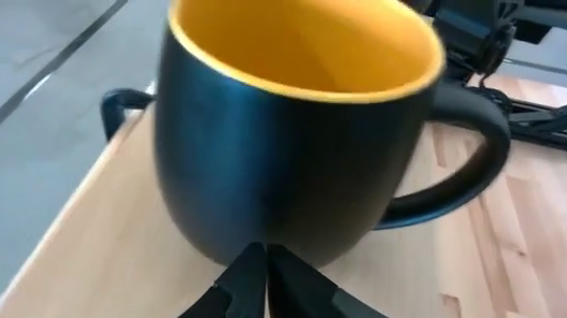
Q: Which way, right or left in the camera view, would the dark mug need to slide to close the horizontal gap with the handle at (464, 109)?
A: right
Q: Is the dark mug's pixel column index in the image higher than the handle's?
A: no
